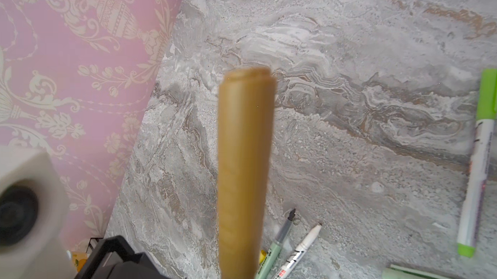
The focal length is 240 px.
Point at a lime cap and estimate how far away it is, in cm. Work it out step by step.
Location: (492, 86)
Opposite edges: (487, 118), (494, 69)
Apparent size = √((494 - 487)² + (118 - 69)²) = 49 px
Actual size ≈ 3.9 cm
Distance from the camera = focal length × actual size / apparent size = 240 × 3.9 / 49 = 19.1 cm
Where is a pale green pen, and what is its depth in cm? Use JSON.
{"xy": [274, 251], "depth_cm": 27.8}
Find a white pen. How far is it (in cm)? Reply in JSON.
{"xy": [303, 245], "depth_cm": 25.9}
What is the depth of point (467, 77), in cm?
20.9
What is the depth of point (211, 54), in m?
0.47
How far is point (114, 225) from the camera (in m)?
0.57
